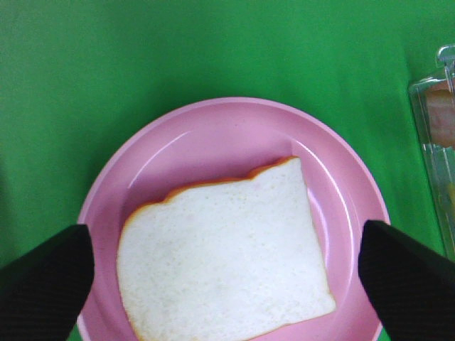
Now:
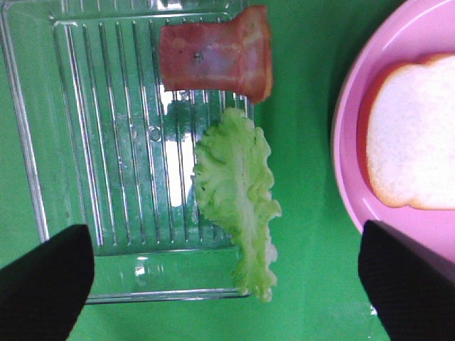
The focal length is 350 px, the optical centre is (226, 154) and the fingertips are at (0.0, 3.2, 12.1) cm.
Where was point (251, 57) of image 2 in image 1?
out of view
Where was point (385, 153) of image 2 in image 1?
[145, 301]
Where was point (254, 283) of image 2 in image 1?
out of view
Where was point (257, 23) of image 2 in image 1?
out of view
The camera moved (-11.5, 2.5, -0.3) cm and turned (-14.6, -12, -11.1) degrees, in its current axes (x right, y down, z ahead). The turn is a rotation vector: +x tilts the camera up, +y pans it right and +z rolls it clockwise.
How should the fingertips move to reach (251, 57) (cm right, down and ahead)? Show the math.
Same point in image 1: out of view, so can't triangulate
Depth ≈ 17.3 cm
Right of the camera = (x - centre x) * depth / focal length = (251 - 226) * 17.3 / 350 = 1.2 cm
Down from the camera = (y - centre y) * depth / focal length = (57 - 154) * 17.3 / 350 = -4.8 cm
Offset = (right, down, depth) - fingertips = (1.2, -4.8, 17.3) - (0.0, 3.2, 12.1) = (1.2, -8.0, 5.2) cm
Between the fingers? no
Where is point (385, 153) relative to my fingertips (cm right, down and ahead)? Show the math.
Same point in image 1: (145, 301)
Lens distortion: small
Corrected for the turn = (145, 301) rotated by (14.6, 12, 11.1) degrees = (206, 192)
Shift in x = 206 - 385 = -179 px
Pixels from centre = 206 - 226 = -20 px
Depth = (focal length * move right - pixels from centre * move ahead) / shift = (350 * (-11.5) - (-20) * (-0.3)) / (-179) = (-4025 - 6) / (-179) = -4031 / (-179) = 22.5 cm
Right of the camera = (x - centre x) * depth / focal length = (385 - 226) * 22.5 / 350 = 10.2 cm
Down from the camera = (y - centre y) * depth / focal length = (153 - 154) * 22.5 / 350 = -0.1 cm
Offset = (right, down, depth) - fingertips = (10.2, -0.1, 22.5) - (0.0, 3.2, 12.1) = (10.2, -3.3, 10.4) cm
Between the fingers? no
